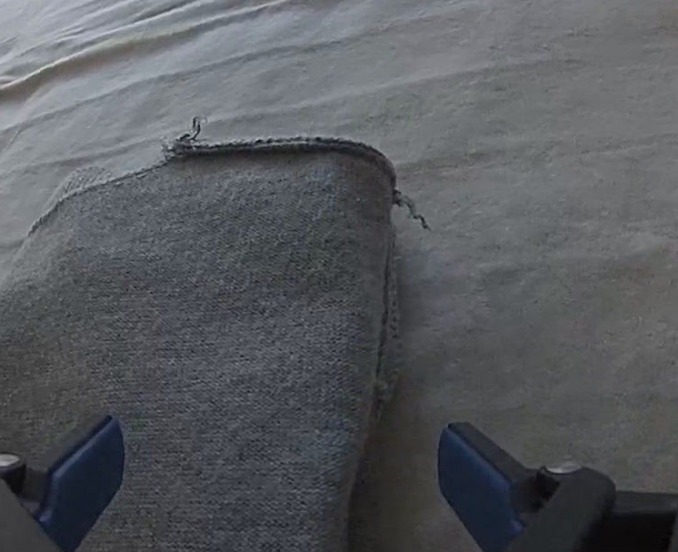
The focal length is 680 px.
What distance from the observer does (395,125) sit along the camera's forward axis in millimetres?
305

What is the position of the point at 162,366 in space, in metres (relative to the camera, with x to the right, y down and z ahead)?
(-0.050, 0.026, 0.188)

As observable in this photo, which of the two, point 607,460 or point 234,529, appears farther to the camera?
point 607,460

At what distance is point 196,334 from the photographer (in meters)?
0.191

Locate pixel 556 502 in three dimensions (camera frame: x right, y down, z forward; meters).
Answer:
(0.031, 0.031, 0.088)

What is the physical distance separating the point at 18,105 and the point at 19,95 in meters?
0.017

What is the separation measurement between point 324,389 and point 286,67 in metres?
0.243

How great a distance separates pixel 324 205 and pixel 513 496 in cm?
12.5

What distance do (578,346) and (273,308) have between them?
0.097 metres

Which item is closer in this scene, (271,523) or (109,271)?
(271,523)

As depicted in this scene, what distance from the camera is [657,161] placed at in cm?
24.4

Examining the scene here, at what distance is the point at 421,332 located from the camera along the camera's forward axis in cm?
23.0

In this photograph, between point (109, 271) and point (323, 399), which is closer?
point (323, 399)

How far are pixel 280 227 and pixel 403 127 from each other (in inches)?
4.68

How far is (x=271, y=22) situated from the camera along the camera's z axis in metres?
0.406

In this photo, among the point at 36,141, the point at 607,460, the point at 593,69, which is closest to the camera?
the point at 607,460

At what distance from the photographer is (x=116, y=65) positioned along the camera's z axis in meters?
0.443

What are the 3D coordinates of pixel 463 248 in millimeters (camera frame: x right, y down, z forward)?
(46, -10, 248)

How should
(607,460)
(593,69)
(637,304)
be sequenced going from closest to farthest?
(607,460) → (637,304) → (593,69)

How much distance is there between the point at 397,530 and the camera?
190 millimetres

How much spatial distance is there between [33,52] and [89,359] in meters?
0.427

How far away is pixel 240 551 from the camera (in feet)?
0.498

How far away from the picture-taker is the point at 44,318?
8.33 inches
